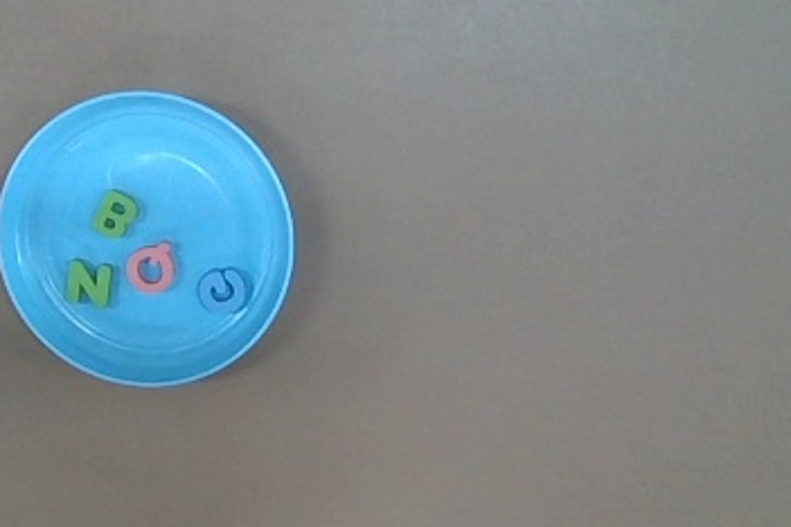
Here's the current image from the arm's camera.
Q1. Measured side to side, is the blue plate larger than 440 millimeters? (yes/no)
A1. no

